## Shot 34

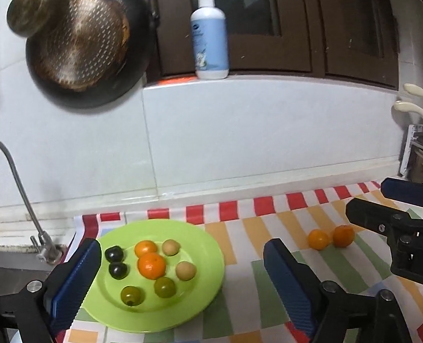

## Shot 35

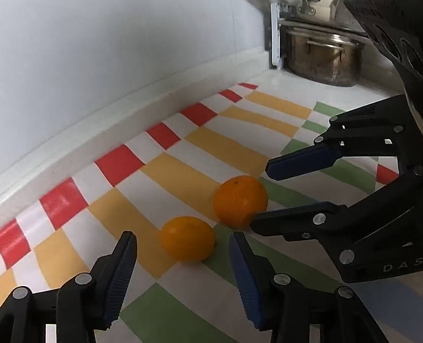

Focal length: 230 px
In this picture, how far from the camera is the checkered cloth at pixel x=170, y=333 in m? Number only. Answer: 0.111
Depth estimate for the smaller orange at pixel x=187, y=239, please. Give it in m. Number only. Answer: 0.138
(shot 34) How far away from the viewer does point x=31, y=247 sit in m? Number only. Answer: 0.335
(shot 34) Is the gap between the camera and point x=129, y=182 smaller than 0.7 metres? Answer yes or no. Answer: Yes.
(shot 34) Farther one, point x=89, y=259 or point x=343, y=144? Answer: point x=343, y=144
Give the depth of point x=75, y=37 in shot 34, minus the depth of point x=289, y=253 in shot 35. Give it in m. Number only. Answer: 0.089
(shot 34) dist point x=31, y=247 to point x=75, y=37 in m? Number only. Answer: 0.412
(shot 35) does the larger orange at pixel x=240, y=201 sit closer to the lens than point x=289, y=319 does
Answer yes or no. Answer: No.
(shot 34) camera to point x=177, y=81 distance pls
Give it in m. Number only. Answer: 0.364
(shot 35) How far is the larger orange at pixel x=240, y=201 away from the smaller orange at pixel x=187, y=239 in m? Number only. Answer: 0.045
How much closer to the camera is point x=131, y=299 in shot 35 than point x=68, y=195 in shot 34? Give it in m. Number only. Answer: 0.257
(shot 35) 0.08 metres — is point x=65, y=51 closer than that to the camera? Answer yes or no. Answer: No.
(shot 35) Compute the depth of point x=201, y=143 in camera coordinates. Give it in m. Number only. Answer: 0.262
